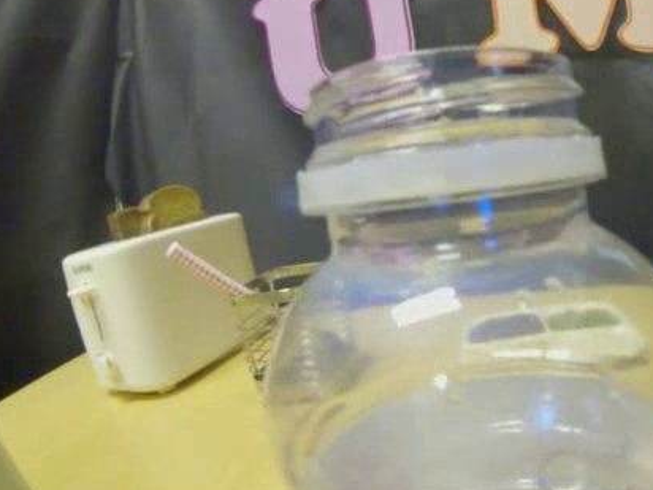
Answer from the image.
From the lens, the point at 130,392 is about 20 inches away.
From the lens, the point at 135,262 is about 19 inches away.
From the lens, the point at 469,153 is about 3 inches away.
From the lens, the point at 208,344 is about 21 inches away.
